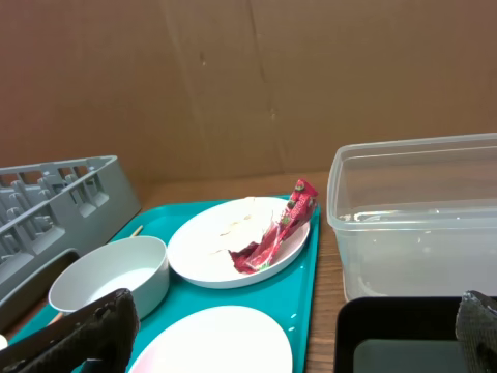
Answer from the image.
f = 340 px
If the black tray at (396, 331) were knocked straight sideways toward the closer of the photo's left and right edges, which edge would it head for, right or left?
right

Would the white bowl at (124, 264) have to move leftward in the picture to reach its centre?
no

